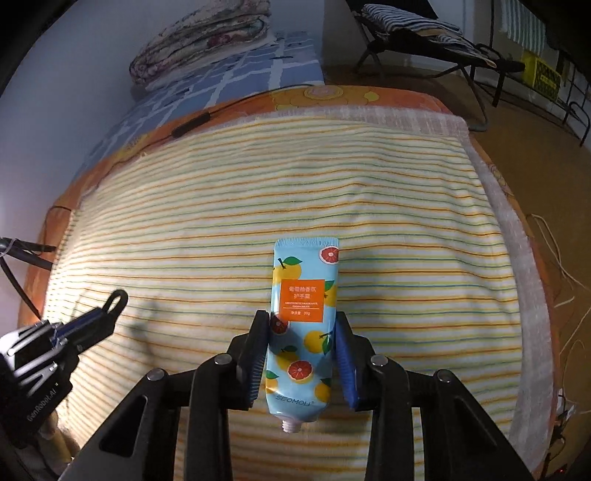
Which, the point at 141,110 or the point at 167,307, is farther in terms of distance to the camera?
the point at 141,110

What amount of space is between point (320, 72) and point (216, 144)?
0.337m

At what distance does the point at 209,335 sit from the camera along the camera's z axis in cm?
13.6

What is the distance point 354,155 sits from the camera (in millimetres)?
184

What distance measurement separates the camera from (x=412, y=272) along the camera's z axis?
0.134 m

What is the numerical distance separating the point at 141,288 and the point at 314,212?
15.7 cm

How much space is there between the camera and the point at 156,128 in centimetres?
34.7

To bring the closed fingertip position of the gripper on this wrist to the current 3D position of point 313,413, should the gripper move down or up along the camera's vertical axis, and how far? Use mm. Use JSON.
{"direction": "down", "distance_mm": 41}

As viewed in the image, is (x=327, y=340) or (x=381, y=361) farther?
(x=327, y=340)

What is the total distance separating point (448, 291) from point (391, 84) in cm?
128.6

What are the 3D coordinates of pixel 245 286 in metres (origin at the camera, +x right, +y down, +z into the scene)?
(-0.034, 0.019, 0.147)

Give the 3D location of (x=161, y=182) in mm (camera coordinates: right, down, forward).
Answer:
(-153, -84, 213)

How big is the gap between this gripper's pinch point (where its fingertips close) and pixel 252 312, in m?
0.031

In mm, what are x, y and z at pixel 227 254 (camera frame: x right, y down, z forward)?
(-51, -2, 160)

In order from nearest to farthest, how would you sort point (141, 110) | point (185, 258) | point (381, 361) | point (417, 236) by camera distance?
point (381, 361)
point (417, 236)
point (185, 258)
point (141, 110)

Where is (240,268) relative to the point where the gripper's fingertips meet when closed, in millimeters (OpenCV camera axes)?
(-41, -29, 24)

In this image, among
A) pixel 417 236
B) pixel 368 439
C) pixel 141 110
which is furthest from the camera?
pixel 141 110

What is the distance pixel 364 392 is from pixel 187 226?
178 mm

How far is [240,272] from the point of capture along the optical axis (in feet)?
0.499

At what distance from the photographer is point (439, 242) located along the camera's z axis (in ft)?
0.456

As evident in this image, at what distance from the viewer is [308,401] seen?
0.095 m

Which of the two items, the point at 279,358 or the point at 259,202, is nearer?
the point at 279,358

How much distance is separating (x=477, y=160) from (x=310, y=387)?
0.267 m

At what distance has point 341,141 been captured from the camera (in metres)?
0.193

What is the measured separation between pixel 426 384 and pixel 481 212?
161 mm

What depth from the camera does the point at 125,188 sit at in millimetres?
229

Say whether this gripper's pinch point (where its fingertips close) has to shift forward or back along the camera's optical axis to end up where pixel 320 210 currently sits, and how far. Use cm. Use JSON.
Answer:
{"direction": "forward", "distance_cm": 3.4}
